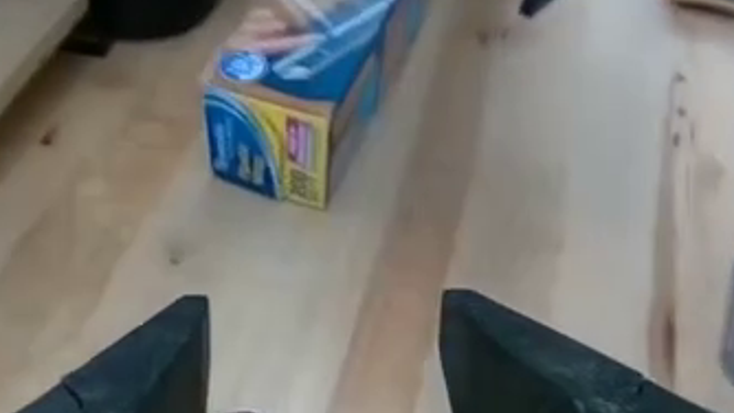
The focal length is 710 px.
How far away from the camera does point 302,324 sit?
28.2cm

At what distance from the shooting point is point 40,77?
362 millimetres

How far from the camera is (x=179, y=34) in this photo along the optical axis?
39.2 centimetres

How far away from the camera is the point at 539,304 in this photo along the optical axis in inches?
11.71

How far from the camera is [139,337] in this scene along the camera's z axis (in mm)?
84

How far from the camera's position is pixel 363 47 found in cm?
30.4

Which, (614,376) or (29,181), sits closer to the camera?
(614,376)

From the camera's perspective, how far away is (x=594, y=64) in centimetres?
39.8

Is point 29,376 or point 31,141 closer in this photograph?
point 29,376

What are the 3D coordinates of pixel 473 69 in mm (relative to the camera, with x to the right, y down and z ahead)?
(54, -73, 389)

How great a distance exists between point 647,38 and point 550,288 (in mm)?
187

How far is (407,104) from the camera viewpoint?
1.206 feet

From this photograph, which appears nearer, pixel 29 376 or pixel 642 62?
pixel 29 376

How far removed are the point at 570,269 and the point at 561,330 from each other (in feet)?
0.100

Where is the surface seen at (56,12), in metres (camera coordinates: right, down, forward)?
(-0.152, -0.096, 0.329)

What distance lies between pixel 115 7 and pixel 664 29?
0.303 m

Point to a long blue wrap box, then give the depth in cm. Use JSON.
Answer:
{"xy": [348, 7], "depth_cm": 32.0}

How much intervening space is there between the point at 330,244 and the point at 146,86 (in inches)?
5.50
